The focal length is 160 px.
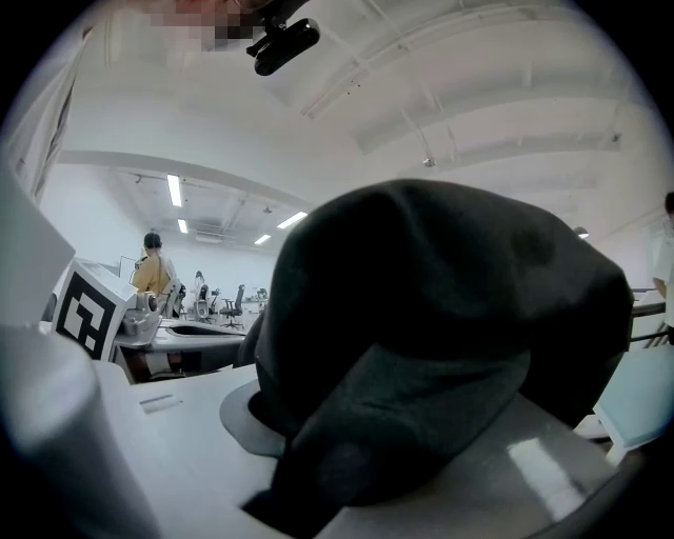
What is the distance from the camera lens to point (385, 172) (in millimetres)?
3067

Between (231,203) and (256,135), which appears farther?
(231,203)

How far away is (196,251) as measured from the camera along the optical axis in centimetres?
430.5

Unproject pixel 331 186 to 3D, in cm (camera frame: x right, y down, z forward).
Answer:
(-8.1, -110.9, 195.6)

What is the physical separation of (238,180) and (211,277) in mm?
4924

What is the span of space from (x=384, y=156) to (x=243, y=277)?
5.71 meters

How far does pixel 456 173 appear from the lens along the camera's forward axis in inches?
107.12

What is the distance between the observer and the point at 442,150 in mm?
2213

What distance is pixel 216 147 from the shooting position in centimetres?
95.3

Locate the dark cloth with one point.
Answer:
[421, 315]

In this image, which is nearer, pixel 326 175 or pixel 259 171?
pixel 259 171

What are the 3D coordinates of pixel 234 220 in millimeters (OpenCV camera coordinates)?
(-3391, -1654, 4581)

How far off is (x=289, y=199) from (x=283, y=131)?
799mm

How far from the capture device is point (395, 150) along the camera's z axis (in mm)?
2416

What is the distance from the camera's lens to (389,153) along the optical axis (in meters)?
2.51

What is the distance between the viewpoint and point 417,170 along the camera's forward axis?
9.511 ft

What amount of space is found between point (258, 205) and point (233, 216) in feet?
3.77

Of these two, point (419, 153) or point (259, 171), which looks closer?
point (259, 171)
